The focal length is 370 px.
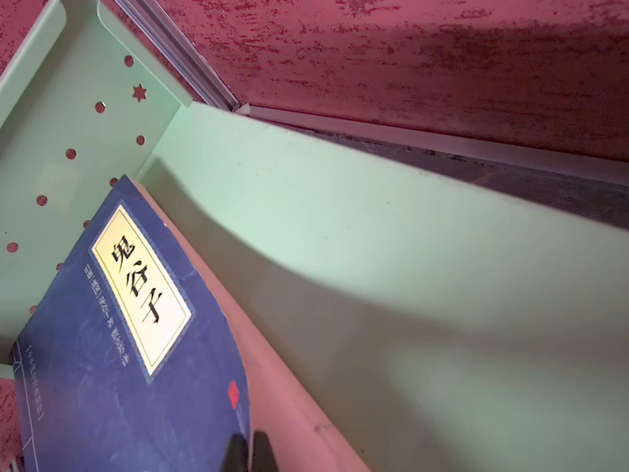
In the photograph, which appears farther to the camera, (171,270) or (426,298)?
(171,270)

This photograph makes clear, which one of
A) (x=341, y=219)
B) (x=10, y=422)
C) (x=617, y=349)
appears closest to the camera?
(x=617, y=349)

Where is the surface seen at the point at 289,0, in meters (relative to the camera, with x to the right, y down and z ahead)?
(-0.031, -0.233, 0.402)

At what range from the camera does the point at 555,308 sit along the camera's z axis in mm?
108

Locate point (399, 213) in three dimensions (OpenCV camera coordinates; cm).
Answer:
(2.8, -0.7, 13.6)

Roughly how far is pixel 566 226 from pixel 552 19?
0.256 metres

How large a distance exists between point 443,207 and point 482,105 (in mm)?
332

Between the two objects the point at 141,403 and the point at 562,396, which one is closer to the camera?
the point at 562,396

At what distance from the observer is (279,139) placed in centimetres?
17.6

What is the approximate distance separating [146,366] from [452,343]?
107 millimetres

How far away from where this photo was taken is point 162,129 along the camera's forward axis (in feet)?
0.741

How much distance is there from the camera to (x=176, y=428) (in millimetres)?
112

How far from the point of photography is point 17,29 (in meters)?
0.417

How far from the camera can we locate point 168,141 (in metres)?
0.222

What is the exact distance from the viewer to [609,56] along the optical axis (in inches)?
12.32

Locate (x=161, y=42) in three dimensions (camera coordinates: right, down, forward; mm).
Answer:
(-246, -288, 557)

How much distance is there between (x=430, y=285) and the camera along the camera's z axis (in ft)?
0.403

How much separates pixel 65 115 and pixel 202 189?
84 millimetres

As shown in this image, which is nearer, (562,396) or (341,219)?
(562,396)

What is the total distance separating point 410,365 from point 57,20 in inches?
7.98

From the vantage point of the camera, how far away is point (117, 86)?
195 mm

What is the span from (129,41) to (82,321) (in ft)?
0.463

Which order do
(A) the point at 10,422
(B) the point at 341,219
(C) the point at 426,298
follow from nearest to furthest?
(C) the point at 426,298, (B) the point at 341,219, (A) the point at 10,422
